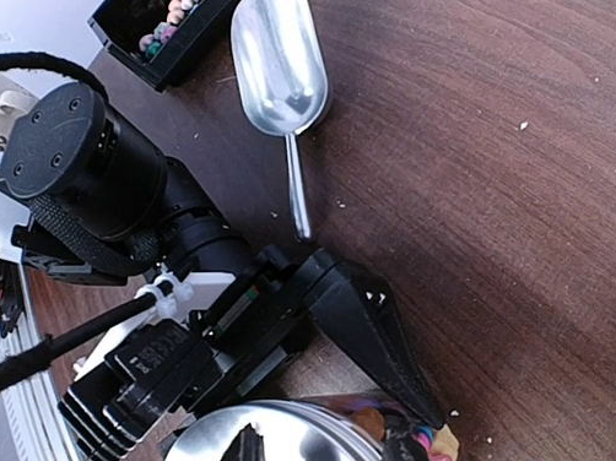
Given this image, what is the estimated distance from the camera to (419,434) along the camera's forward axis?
153 millimetres

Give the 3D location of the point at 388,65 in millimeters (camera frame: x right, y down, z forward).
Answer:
(53, -108, 256)

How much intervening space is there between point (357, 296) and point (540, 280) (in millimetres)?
93

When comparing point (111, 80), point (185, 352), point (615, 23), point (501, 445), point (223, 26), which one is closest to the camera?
point (185, 352)

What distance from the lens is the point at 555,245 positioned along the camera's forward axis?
6.84 inches

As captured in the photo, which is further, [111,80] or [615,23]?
[111,80]

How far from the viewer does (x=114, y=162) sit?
0.159 metres

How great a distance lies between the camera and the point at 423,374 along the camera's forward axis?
18.9 centimetres

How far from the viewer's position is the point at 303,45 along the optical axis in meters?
0.241

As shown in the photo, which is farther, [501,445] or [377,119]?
[377,119]

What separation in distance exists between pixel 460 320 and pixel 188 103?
298 mm

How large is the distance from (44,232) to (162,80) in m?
0.188

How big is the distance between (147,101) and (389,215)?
1.007ft

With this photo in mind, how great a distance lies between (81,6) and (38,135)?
553mm

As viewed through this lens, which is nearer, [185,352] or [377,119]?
[185,352]

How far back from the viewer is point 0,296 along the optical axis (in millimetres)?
454

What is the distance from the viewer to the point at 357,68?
0.269 m

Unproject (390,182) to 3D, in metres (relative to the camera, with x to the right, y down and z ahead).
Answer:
(0.046, -0.027, 0.230)

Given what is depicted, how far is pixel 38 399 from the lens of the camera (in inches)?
14.12

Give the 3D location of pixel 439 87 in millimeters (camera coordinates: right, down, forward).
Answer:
(79, -86, 231)

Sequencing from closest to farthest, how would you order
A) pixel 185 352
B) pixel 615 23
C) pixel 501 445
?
pixel 185 352, pixel 501 445, pixel 615 23

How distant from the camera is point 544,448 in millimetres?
148

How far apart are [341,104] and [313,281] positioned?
15.0 cm
